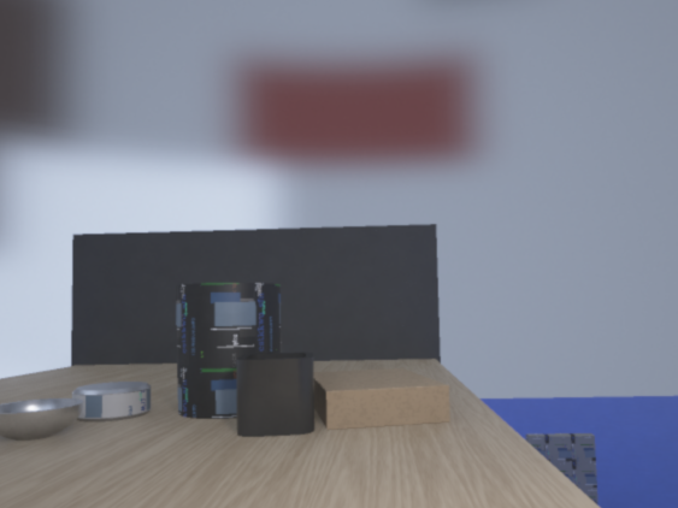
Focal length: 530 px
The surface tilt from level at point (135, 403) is 90 deg.
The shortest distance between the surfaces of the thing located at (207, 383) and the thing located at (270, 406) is 0.021 m.
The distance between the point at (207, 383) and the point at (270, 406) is 0.125 m.
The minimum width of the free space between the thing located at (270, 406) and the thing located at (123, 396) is 0.137 m.
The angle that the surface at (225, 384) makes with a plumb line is 1 deg.
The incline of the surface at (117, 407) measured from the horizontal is 90 deg.
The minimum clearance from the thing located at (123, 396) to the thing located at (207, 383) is 0.032 m.
